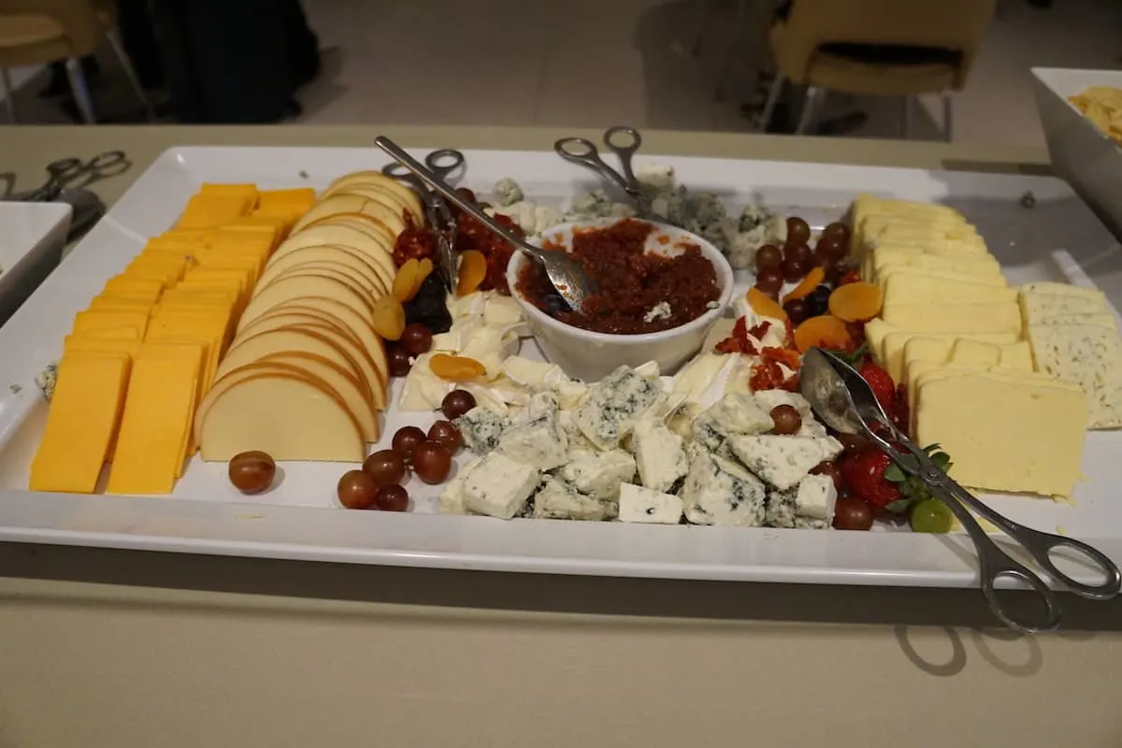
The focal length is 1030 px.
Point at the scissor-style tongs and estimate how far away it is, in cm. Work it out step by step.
Pixel: (436, 207)
Endpoints: (425, 156), (453, 288)
Span in the image = sqrt((453 - 425)^2 + (288 - 156)^2) = 135 px
Real span ≈ 9.2 cm
Distance from the camera = focal length * real span / span in the image = 1030 * 9.2 / 135 = 70.2 cm
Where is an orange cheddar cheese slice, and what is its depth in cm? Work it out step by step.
Pixel: (156, 420)
Endpoints: (136, 493), (176, 344)
Span in the image = sqrt((176 - 136)^2 + (493 - 344)^2) = 154 px
Real span ≈ 8.3 cm
Distance from the camera = focal length * real span / span in the image = 1030 * 8.3 / 154 = 55.5 cm
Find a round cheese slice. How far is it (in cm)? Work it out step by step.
Pixel: (279, 420)
Endpoints: (200, 411), (360, 429)
Span in the image = sqrt((360 - 200)^2 + (429 - 411)^2) = 161 px
Real span ≈ 8.8 cm
Distance from the camera = focal length * real span / span in the image = 1030 * 8.8 / 161 = 56.3 cm
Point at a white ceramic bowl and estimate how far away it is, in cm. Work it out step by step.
Pixel: (621, 349)
Endpoints: (531, 326), (730, 297)
Span in the image = sqrt((730 - 531)^2 + (326 - 297)^2) = 201 px
Real span ≈ 11.9 cm
Distance from the camera = focal length * real span / span in the image = 1030 * 11.9 / 201 = 61.0 cm
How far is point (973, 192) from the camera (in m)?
0.76
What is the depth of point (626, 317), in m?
0.62
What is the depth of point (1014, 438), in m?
0.54
